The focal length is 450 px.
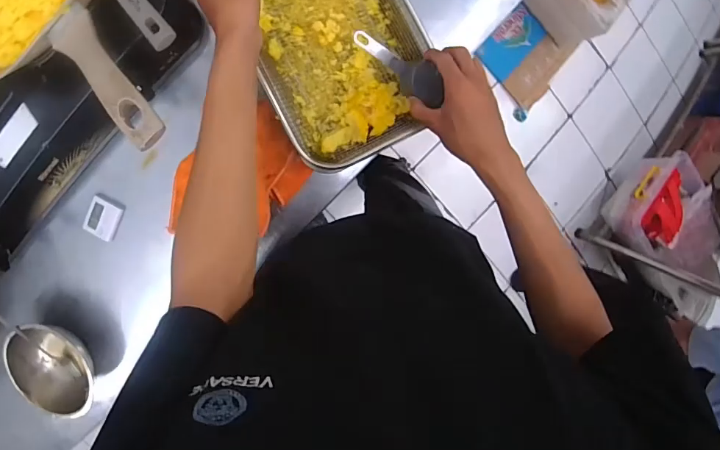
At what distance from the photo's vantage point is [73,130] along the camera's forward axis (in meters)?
0.490

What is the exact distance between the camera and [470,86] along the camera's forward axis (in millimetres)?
460

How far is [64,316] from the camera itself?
0.634m

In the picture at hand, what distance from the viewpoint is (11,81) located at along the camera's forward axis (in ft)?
1.436

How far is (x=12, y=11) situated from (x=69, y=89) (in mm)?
134

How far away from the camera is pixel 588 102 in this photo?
1553 millimetres

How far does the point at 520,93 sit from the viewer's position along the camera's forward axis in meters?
1.487

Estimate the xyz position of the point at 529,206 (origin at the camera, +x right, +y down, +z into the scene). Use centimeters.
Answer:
(17.3, -1.5, 43.5)

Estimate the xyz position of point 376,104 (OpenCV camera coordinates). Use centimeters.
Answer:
(2.4, -15.5, 57.2)

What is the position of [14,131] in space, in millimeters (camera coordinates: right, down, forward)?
(-452, -113, 458)

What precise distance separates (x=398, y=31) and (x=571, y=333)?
43.5 centimetres

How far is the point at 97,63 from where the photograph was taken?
0.330 meters

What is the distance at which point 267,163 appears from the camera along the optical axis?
1.916 feet

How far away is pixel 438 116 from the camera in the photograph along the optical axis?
0.477 metres
